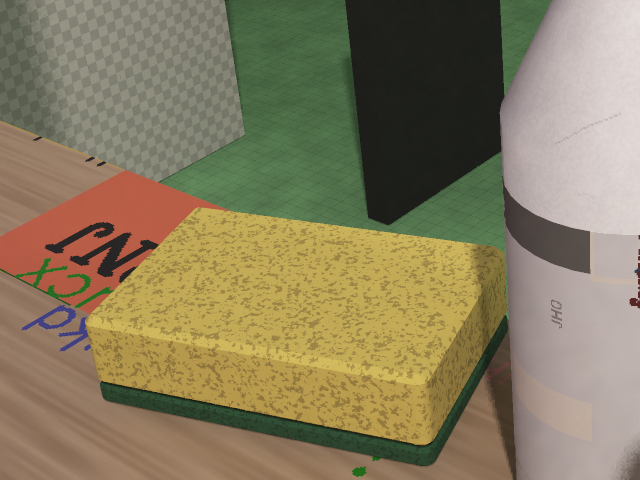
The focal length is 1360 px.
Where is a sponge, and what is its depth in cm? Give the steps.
Pixel: (305, 331)
Edges: (97, 308), (490, 360)
Size in pixels = sqrt((490 - 97)^2 + (360 - 308)^2) = 396 px
True size ≈ 11.2 cm
Depth = focal length * true size / size in pixels = 1360 * 11.2 / 396 = 38.5 cm
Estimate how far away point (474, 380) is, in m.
0.376
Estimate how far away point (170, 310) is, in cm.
37.7
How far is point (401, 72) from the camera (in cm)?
161.6
